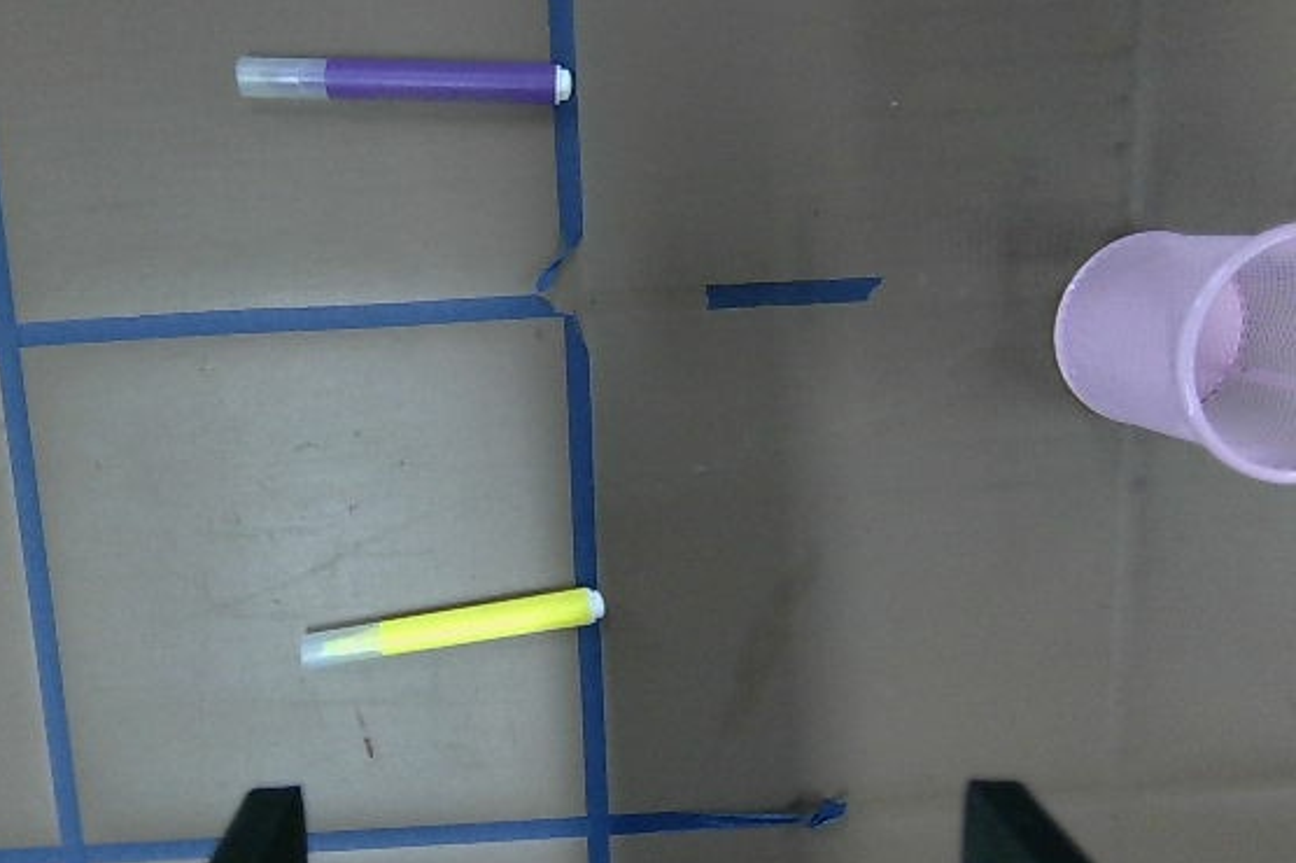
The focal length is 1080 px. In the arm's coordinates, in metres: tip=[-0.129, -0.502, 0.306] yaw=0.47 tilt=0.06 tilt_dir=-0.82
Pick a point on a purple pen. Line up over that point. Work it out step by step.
Purple pen: at (278, 78)
Going straight down, the gripper lands at: (574, 428)
Error right in the image ≈ -0.118 m
Error up in the image ≈ 0.146 m
Image right, in the arm's axes = (cos(yaw), sin(yaw)) = (cos(0.47), sin(0.47)) = (0.892, 0.453)
Image up, in the arm's axes = (-sin(yaw), cos(yaw)) = (-0.453, 0.892)
Move = error right × image right + error up × image up = -0.118 × (0.892, 0.453) + 0.146 × (-0.453, 0.892) = (-0.171, 0.077) m
New position = tip + move = (-0.129, -0.502) + (-0.171, 0.077) = (-0.300, -0.425) m
Length of the move = √((-0.171)² + 0.077²) = 0.188 m
Already lined up (within 0.02 m)? 0.188 ≥ 0.02, so no
